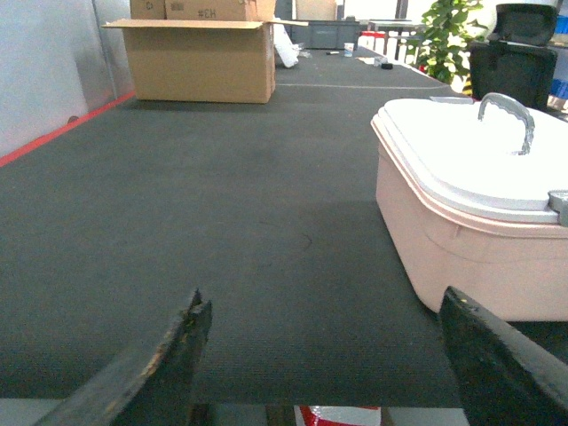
how far away is the spot at pixel 532,309 from the camera in this shot
Answer in a sentence. Relative to the camera, the spot at pixel 532,309 sits at a depth of 34.5 cm.
how far away is the spot at pixel 147,23 from the camera in this shot
Answer in a sentence. Relative to the camera, the spot at pixel 147,23 sits at a depth of 103.7 cm.
how far away is the spot at pixel 93,279 from the camera in this shot
Answer in a sentence. Relative to the camera, the spot at pixel 93,279 sits at a depth of 43.3 cm.
how far away is the spot at pixel 158,27 from the camera in this shot
Answer in a sentence. Relative to the camera, the spot at pixel 158,27 sits at a depth of 103.5 cm.
how far away is the spot at pixel 266,259 from the camera in this shot
Answer in a sentence. Relative to the camera, the spot at pixel 266,259 sits at a depth of 46.9 cm.
how far away is the spot at pixel 132,174 from the camera in this shot
Answer in a sentence. Relative to the camera, the spot at pixel 132,174 sits at a depth of 69.8 cm.
depth from camera for the spot at pixel 278,335
Answer in a sentence. The spot at pixel 278,335 has a depth from the camera of 36.8 cm.
